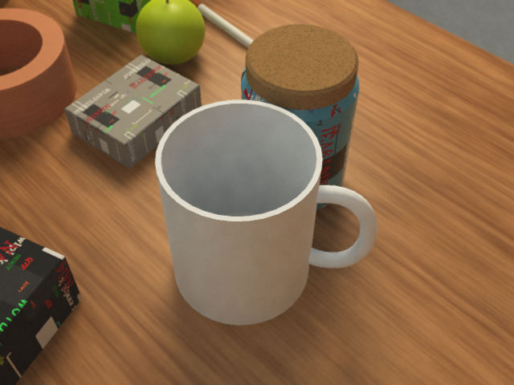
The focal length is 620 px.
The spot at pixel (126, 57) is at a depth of 0.56m.
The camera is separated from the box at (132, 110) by 0.47m.
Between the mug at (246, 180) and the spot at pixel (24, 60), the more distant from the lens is the spot at pixel (24, 60).
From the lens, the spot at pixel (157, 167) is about 0.33m away.
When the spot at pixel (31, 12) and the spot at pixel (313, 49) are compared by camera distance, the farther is the spot at pixel (31, 12).
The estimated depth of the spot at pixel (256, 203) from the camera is 0.43m.
